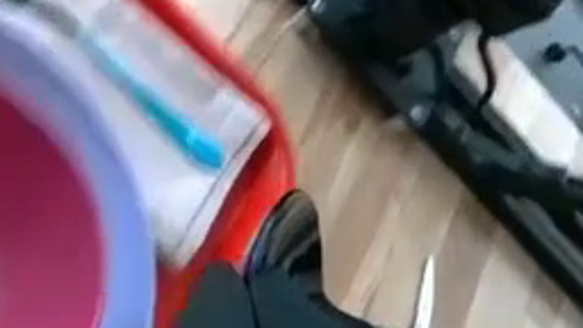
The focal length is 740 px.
distance from camera to the blue-handled fork at (174,124)? Roughly is fine. Tell me briefly.
That's 43 centimetres.

Is the surface at (133,299) nearer the camera than the surface at (315,17) is?
yes

What's the extra depth of the surface at (413,62) beyond the surface at (185,190)? Roughly is fine. Tell me briefly.
Depth difference is 16 centimetres.

In the actual world, the surface at (21,176) is how far from the surface at (133,299)? Roughly is fine. Tell me briefly.
About 9 centimetres.

